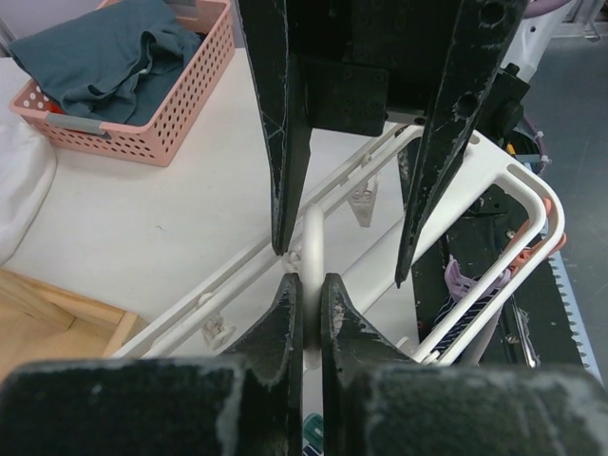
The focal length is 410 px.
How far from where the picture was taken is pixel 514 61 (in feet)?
1.317

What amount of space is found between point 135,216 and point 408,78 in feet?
1.477

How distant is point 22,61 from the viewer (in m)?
0.544

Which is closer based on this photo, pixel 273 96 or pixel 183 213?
pixel 273 96

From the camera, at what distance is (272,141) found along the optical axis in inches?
6.94

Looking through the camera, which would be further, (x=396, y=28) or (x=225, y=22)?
(x=225, y=22)

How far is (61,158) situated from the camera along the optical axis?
0.603m

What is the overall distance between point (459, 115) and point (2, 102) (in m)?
0.781

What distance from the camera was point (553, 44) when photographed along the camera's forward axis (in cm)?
65.4

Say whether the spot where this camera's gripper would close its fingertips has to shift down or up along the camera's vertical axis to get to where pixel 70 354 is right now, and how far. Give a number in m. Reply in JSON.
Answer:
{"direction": "down", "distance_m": 0.116}

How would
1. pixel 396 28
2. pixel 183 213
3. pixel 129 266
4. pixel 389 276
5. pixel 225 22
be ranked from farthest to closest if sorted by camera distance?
pixel 225 22
pixel 183 213
pixel 129 266
pixel 389 276
pixel 396 28

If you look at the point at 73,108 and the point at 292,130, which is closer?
the point at 292,130

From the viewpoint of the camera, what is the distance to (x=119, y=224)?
0.535 meters

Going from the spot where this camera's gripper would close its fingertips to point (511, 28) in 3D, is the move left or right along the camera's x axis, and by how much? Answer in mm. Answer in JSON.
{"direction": "right", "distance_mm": 65}

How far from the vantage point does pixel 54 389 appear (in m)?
0.034

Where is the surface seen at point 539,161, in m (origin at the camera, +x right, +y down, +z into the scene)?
(0.312, -0.087, 0.530)

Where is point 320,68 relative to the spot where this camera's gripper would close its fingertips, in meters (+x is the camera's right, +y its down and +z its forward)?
(0.003, -0.089, 0.032)

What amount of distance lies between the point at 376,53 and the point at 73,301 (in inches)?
15.60

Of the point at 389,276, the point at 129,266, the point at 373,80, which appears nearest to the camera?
the point at 373,80

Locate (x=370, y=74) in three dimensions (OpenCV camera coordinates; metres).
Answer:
(0.029, -0.067, 0.179)

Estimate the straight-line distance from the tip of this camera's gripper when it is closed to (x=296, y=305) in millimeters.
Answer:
41

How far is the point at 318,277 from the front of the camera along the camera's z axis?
0.430 ft

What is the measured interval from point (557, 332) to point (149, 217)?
495mm

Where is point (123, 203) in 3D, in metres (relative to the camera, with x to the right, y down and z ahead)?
(-0.239, -0.032, 0.552)

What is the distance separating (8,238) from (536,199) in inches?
22.77

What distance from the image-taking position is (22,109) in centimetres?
54.1

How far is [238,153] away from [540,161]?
0.408 meters
